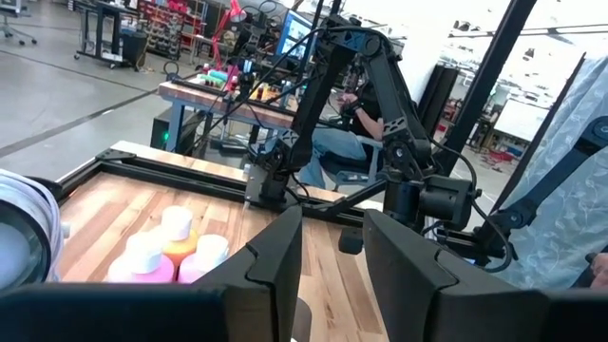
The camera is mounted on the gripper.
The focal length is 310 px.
Looking at this photo, would you say the spot at column 80, row 311 is nearer to the camera than the spot at column 62, row 100? Reply YES or NO.
YES

Is the spot at column 568, row 97 located more distant from the camera compared to the spot at column 73, row 279? Reply YES or NO.
YES

How far away does the spot at column 169, row 15 sit from the point where this was shot (centimeters)? A rough figure will do. Number only.
496

